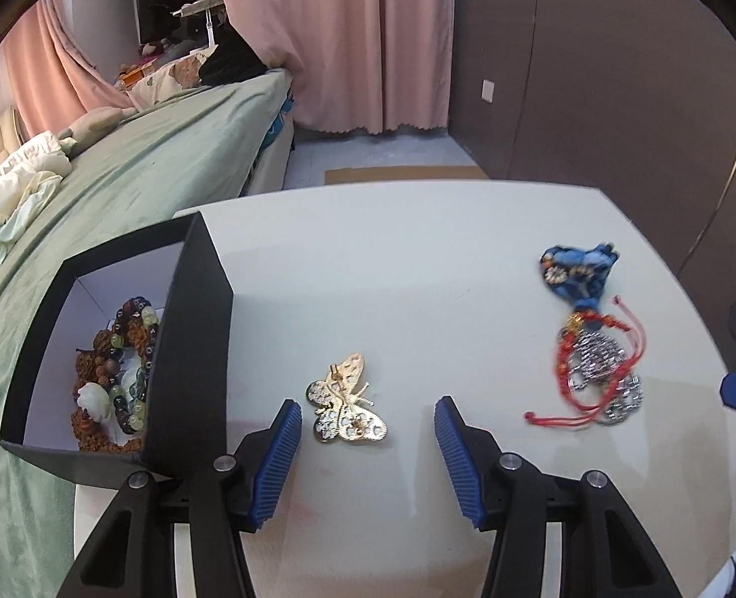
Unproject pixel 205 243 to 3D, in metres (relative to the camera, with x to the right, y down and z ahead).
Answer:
(-0.077, -0.028, 0.131)

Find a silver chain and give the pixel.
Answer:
(606,376)

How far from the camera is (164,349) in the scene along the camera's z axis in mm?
83

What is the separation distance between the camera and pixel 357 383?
0.136m

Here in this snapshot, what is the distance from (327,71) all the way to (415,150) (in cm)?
58.1

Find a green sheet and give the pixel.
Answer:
(118, 180)

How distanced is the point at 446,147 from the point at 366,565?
1.628 meters

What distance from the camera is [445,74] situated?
121.3 cm

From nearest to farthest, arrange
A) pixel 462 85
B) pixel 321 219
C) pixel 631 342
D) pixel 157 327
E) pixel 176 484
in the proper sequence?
pixel 176 484 < pixel 157 327 < pixel 631 342 < pixel 321 219 < pixel 462 85

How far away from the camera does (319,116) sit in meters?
1.356

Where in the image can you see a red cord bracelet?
[579,381]

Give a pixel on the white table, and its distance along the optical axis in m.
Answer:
[420, 260], 0.187 m

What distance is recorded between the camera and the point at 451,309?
0.531ft

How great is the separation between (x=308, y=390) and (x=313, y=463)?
1.32 inches

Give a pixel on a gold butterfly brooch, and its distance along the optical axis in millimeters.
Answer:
(346, 400), 128 millimeters

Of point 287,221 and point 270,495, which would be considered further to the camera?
point 287,221

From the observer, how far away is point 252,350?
148 mm

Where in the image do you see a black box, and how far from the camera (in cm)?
[196, 341], 10.9 cm

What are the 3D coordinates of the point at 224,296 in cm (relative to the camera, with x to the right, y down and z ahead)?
(-7.7, -0.2, 15.3)

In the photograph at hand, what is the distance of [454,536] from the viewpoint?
0.089 meters

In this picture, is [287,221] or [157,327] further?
[287,221]

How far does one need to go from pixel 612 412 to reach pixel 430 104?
161.0 centimetres

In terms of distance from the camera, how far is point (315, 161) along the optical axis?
1.325 meters
